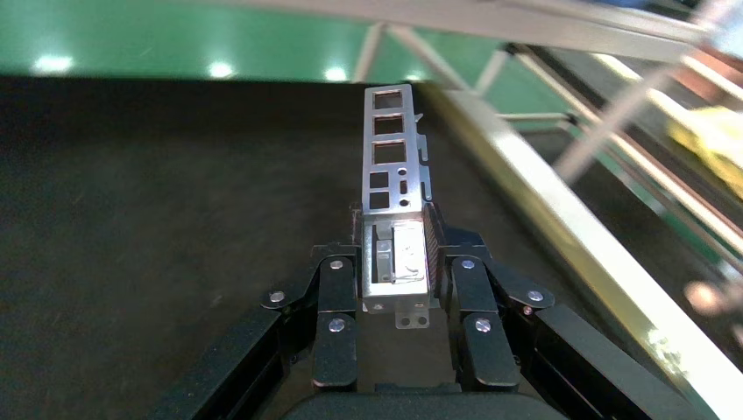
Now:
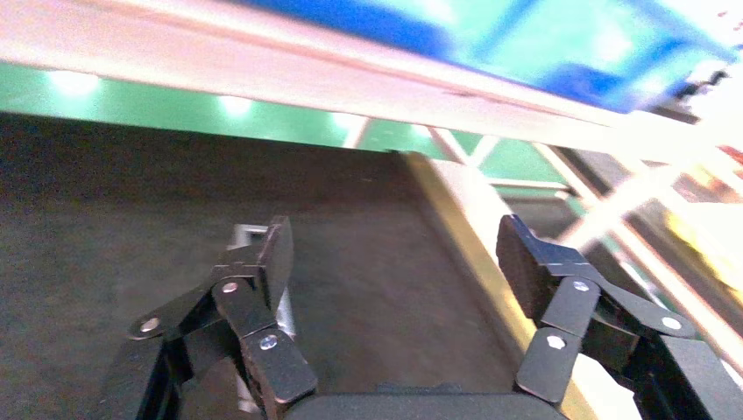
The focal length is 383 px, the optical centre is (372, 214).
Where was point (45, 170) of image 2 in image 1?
[125, 131]
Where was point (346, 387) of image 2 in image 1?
hidden
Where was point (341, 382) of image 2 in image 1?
hidden
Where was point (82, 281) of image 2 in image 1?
[181, 215]
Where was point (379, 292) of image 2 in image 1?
hidden
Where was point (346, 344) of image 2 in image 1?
hidden
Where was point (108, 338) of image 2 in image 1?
[212, 255]
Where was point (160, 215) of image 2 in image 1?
[225, 161]
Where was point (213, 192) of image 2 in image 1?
[262, 139]
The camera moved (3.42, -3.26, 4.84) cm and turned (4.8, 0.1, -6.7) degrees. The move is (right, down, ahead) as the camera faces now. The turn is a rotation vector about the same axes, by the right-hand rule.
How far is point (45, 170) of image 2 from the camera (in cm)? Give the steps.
Match in image 1: (125, 131)
Lens distortion: small
Corrected for the turn = (125, 131) rotated by (-4.8, -0.1, 6.7) degrees = (138, 136)
Parallax in x = 138 - 45 = 93 px
Pixels from centre = 138 - 372 = -234 px
Depth = (focal length * move right - pixels from centre * move ahead) / parallax = (383 * 3.42 - (-234) * 4.84) / 93 = (1309.86 - (-1132.56)) / 93 = 2442.42 / 93 = 26.3 cm
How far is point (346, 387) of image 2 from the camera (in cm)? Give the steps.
Match in image 1: hidden, so can't triangulate
Estimated depth: about 25.7 cm
